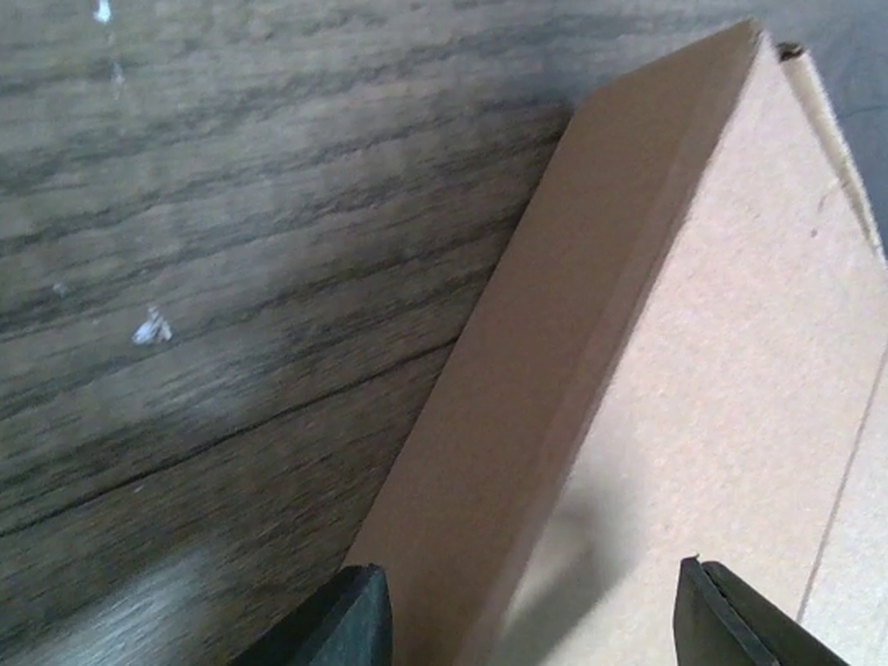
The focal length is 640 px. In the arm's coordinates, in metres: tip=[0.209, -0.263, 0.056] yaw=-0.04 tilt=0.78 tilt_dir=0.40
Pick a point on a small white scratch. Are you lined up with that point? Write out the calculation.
Small white scratch: pixel (154, 329)
Where the gripper would land if lowered vertically: (534, 600)
Error right in the picture ≈ -0.037 m
Error up in the picture ≈ 0.041 m
Picture right, in the arm's axes = (cos(yaw), sin(yaw)) = (cos(-0.04), sin(-0.04)) = (0.999, -0.040)
Picture up, in the arm's axes = (-sin(yaw), cos(yaw)) = (0.040, 0.999)
Move = error right × picture right + error up × picture up = -0.037 × (0.999, -0.040) + 0.041 × (0.040, 0.999) = (-0.035, 0.042) m
Target = tip + move = (0.209, -0.263) + (-0.035, 0.042) = (0.174, -0.221) m
Distance to move = √((-0.035)² + 0.042²) = 0.055 m
Lined up (within 0.02 m)? 0.055 ≥ 0.02, so no
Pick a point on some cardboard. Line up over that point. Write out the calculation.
Cardboard: pixel (695, 365)
Where the gripper would land if lowered vertically: (534, 600)
Error right in the picture ≈ 0.033 m
Error up in the picture ≈ 0.033 m
Picture right, in the arm's axes = (cos(yaw), sin(yaw)) = (cos(-0.04), sin(-0.04)) = (0.999, -0.040)
Picture up, in the arm's axes = (-sin(yaw), cos(yaw)) = (0.040, 0.999)
Move = error right × picture right + error up × picture up = 0.033 × (0.999, -0.040) + 0.033 × (0.040, 0.999) = (0.034, 0.032) m
Target = tip + move = (0.209, -0.263) + (0.034, 0.032) = (0.243, -0.231) m
Distance to move = √(0.034² + 0.032²) = 0.047 m
Lined up to begin with (within 0.02 m)? 0.047 ≥ 0.02, so no
